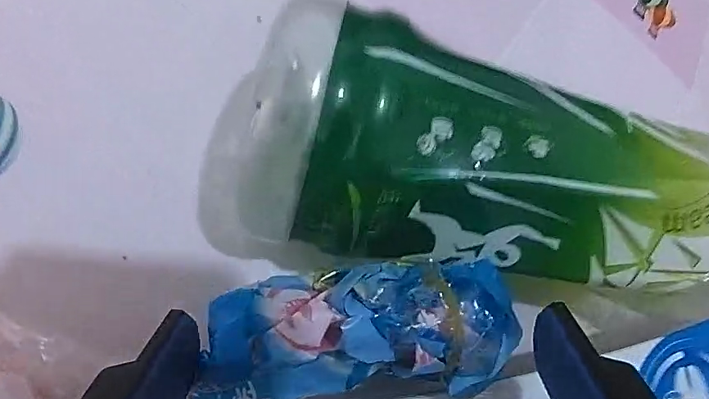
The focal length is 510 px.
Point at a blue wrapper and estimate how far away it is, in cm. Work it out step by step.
Location: (361, 333)
Opposite edges: (350, 267), (358, 385)
Span in pixels = √((358 - 350)² + (385 - 267)²) = 118 px
Physical span ≈ 2.6 cm
Depth = focal length × physical span / span in pixels = 510 × 2.6 / 118 = 11.2 cm
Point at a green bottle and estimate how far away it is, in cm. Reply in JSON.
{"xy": [476, 170], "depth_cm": 12.2}
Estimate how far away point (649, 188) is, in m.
0.13
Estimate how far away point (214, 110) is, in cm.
17.8
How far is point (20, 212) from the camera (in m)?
0.15
